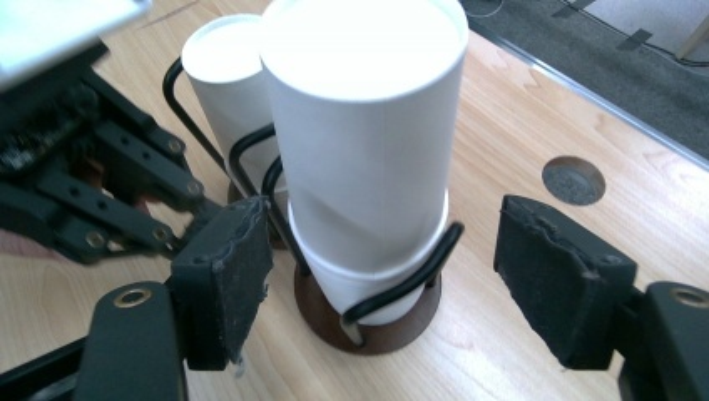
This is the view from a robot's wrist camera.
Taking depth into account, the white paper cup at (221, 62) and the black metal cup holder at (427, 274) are 14.7 cm apart.
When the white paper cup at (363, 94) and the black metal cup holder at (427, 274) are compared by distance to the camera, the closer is the white paper cup.
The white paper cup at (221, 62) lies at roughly 18.8 cm from the camera.
